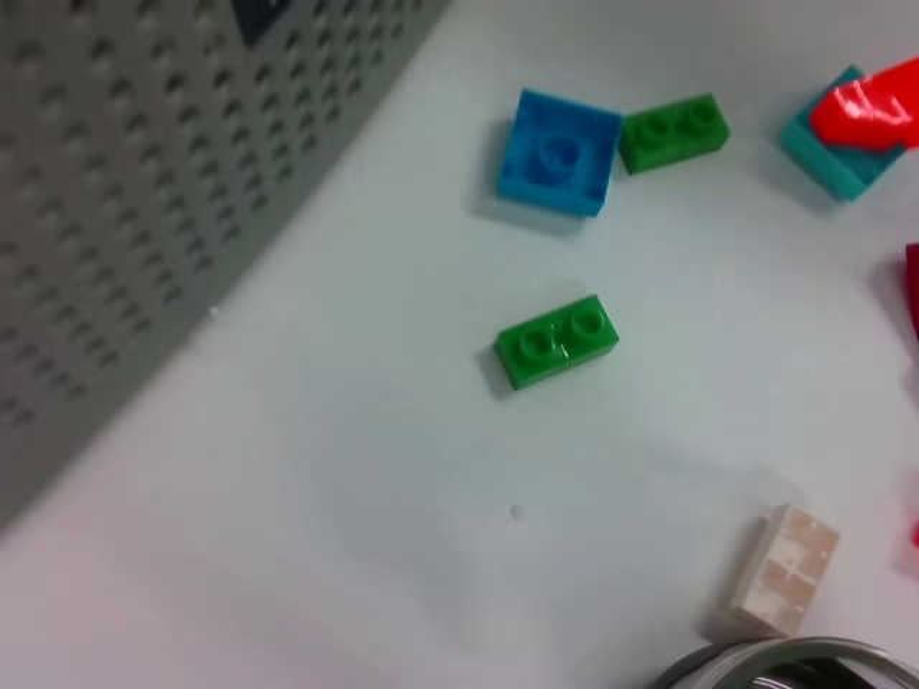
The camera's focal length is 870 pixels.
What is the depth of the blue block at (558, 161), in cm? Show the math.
True span ≈ 3.4 cm
Opposite edges: (547, 207), (574, 103)
Apparent span = √((574 − 547)² + (207 − 103)²) = 107 px
Depth = focal length × true span / apparent span = 870 × 3.4 / 107 = 27.6 cm
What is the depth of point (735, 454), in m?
0.25
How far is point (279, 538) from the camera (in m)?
0.23
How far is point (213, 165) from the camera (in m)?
0.18
